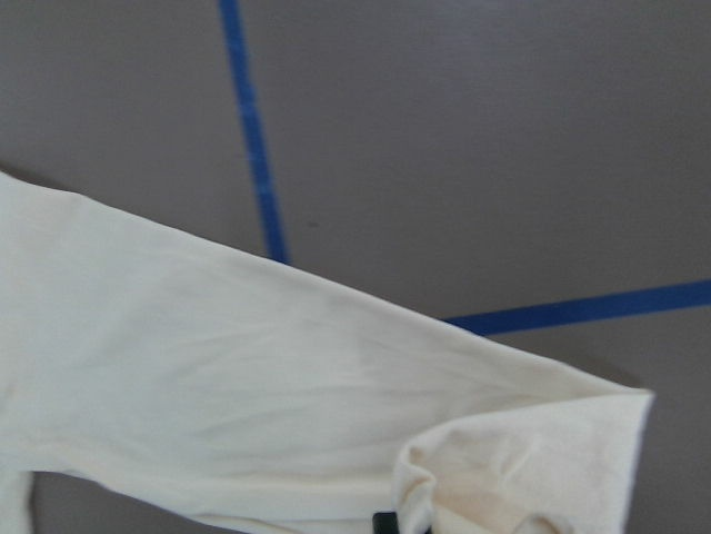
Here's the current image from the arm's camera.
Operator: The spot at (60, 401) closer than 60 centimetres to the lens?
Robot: Yes
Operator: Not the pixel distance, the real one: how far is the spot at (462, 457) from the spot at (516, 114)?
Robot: 14.5 centimetres
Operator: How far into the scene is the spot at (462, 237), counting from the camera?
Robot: 22.6 centimetres
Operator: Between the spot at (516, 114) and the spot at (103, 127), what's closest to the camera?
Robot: The spot at (516, 114)
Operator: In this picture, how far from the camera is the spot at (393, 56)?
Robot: 22.9 centimetres
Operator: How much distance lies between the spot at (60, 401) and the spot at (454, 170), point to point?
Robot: 24.1 centimetres
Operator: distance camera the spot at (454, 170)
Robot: 22.6 centimetres
